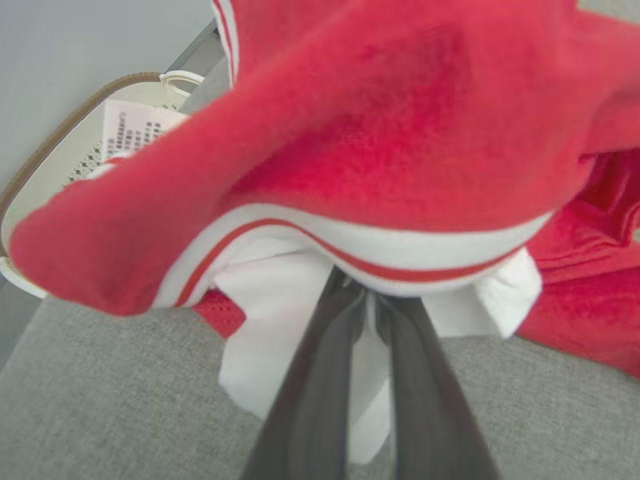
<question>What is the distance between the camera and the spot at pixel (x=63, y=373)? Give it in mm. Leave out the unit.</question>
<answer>145</answer>
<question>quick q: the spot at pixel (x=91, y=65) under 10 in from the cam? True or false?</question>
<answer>false</answer>
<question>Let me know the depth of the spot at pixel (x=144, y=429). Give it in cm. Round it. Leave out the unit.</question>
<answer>13</answer>
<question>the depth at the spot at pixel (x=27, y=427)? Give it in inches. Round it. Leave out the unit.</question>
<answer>6</answer>
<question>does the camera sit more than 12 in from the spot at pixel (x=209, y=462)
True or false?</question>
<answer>false</answer>
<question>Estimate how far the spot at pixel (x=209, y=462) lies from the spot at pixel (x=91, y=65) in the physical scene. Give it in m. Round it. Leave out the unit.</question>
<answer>0.49</answer>
